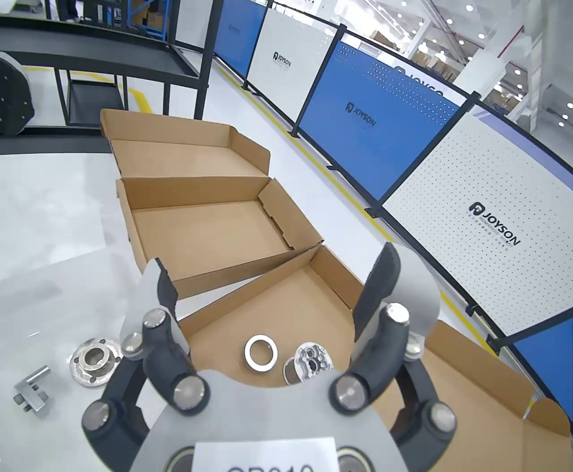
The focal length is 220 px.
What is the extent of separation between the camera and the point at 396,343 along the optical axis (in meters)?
0.066

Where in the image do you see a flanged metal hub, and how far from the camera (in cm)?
[94,359], 22.8 cm

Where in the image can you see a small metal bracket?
(32, 390)

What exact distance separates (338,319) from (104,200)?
1.538ft

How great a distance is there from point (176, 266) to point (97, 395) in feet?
0.572

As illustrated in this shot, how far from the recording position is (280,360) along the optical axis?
30.8 cm

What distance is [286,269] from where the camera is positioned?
1.257 feet

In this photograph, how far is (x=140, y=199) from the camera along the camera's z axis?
1.247 ft

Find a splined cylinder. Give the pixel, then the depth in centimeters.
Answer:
[309, 362], 27.6 centimeters

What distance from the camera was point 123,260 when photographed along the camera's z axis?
12.61 inches

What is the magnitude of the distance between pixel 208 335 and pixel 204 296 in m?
0.058

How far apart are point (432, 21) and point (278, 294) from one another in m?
6.486

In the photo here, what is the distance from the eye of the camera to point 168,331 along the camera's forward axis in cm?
7.5

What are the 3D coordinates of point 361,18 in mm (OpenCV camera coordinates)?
(1698, -4547, 4170)

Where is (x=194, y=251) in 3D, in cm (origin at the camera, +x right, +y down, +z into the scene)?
(-14.6, 3.1, 36.8)

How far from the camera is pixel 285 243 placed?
463 mm

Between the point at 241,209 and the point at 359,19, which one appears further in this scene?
the point at 359,19

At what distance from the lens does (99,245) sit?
0.321 meters

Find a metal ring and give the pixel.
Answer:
(260, 353)

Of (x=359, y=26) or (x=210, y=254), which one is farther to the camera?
(x=359, y=26)

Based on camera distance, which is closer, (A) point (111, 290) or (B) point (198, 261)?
(A) point (111, 290)
